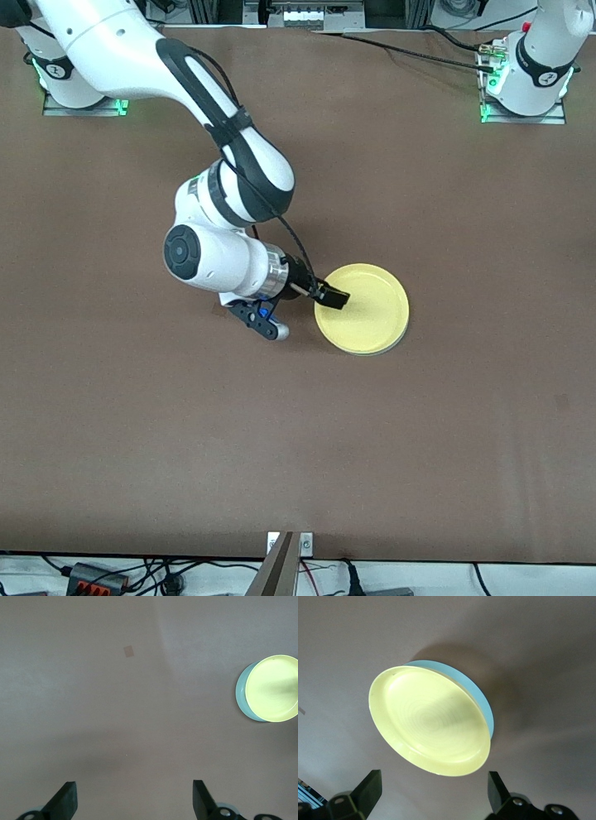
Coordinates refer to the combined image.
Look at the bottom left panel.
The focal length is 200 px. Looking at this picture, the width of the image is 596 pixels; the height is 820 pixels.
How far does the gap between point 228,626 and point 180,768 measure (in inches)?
17.21

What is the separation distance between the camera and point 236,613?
551 millimetres

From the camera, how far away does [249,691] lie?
0.56 metres

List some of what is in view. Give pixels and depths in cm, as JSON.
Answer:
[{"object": "table", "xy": [135, 788], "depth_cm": 60.8}]

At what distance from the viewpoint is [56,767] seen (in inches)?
23.60

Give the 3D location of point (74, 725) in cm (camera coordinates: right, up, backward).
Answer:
(-22.2, -5.2, -58.5)

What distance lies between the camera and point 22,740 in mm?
589

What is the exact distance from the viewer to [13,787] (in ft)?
1.99

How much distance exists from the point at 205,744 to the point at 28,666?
570 millimetres

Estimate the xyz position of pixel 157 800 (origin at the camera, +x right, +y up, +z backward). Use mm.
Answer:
(28, -290, -612)

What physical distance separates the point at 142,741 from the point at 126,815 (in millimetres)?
250

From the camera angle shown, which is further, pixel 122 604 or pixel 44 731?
pixel 44 731

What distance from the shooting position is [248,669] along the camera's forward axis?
1.825ft

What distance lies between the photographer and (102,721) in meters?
0.58

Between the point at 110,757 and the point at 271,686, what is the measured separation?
0.51m

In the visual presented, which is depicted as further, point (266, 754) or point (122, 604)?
point (266, 754)

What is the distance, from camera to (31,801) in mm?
612
